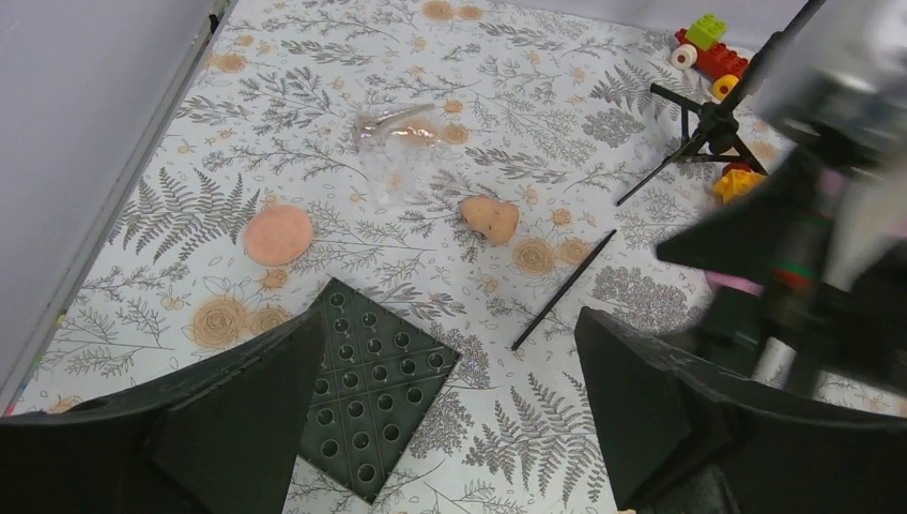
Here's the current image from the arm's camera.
Operator: For a two-finger grasp, how wide is the flat round peach sponge near (278, 232), in millimetres? Roughly is fine.
Robot: Best guess: 62 mm.
Operator: Does the lumpy peach sponge near (491, 217) fit in 80 mm of space side to side? Write 1 for yes and 0 for no.
Robot: 1
Operator: Along whichever side is longest, how long is the lumpy peach sponge near (491, 217), in millimetres? Roughly is fine.
Robot: About 52 mm, I think.
Operator: Of the thin black pencil near (562, 291) and the dark studded square near (368, 390), which is a longer way from the camera?
Robot: It would be the thin black pencil.
